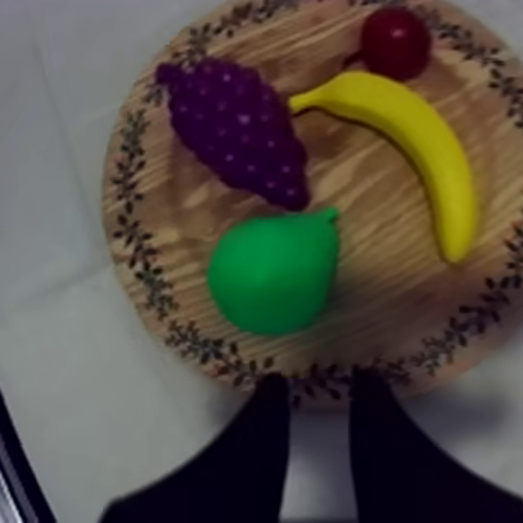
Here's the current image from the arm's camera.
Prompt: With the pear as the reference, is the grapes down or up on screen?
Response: Up

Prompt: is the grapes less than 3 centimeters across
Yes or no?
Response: No

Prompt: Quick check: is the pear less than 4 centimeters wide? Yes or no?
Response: No

